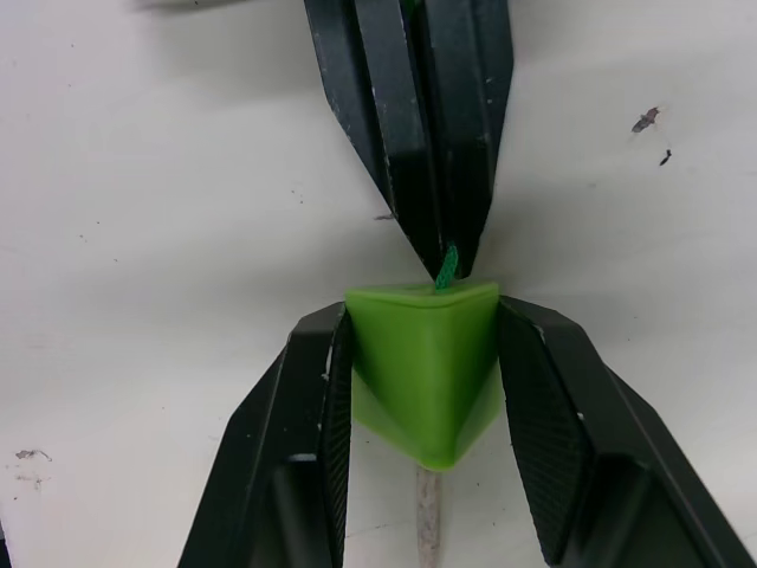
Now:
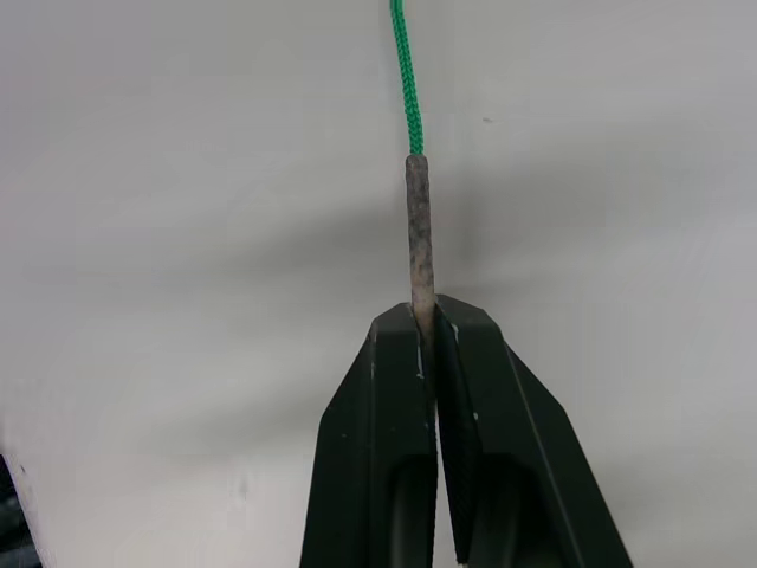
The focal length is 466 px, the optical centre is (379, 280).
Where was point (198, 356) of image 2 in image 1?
out of view
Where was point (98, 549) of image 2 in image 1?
out of view
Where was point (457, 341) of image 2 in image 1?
on the gripper
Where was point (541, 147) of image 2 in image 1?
[674, 419]
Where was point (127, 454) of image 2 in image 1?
out of view
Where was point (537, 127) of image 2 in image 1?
[669, 396]
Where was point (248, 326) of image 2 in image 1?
out of view
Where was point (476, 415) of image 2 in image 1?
on the gripper
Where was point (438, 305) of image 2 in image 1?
on the gripper
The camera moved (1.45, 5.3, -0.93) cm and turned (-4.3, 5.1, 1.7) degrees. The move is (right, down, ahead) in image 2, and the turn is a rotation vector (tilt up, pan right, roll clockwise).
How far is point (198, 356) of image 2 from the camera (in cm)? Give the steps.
In image 1: out of view, so can't triangulate
Depth ≈ 11.1 cm
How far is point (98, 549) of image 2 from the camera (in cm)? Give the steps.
In image 1: out of view, so can't triangulate
Depth ≈ 11.0 cm
